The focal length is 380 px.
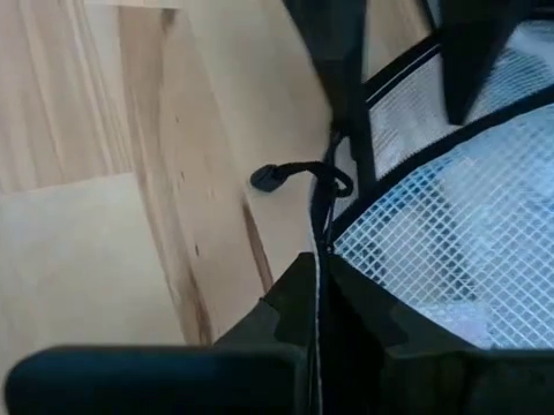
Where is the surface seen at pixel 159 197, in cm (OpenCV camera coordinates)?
(-4.6, -0.4, 14.9)

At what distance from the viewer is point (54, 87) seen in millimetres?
140

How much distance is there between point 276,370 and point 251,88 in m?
0.166

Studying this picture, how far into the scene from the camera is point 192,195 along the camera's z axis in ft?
0.511

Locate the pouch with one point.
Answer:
(472, 208)

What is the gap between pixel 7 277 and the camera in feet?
0.393

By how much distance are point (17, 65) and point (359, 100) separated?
0.431 feet

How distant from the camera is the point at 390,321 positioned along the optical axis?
0.216 feet

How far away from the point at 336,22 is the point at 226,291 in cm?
11.4

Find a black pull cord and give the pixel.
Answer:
(267,178)

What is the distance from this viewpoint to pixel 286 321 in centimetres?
6.6

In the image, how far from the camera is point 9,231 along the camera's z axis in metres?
0.123

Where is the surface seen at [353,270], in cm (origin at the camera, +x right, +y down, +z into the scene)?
(1.9, 1.5, 9.1)

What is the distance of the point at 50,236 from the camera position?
0.128 metres

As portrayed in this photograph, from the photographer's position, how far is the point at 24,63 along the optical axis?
137 millimetres

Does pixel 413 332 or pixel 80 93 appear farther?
pixel 80 93

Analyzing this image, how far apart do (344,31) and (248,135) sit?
0.200 feet

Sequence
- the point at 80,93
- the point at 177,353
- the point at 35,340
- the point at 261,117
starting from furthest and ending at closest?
1. the point at 261,117
2. the point at 80,93
3. the point at 35,340
4. the point at 177,353

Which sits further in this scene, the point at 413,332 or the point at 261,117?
the point at 261,117
